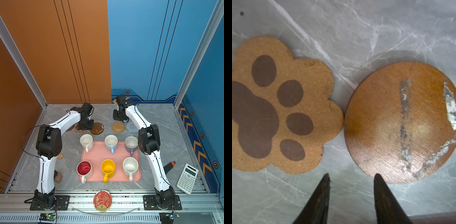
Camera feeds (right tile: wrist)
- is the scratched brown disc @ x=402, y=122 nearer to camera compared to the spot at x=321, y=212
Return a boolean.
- false
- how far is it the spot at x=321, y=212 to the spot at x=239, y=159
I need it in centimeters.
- 10.4 cm
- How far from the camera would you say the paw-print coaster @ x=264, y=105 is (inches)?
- 4.6 in
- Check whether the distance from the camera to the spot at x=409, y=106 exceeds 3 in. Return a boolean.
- true
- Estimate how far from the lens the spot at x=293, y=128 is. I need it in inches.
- 4.7 in
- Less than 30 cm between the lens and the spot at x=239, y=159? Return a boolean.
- true
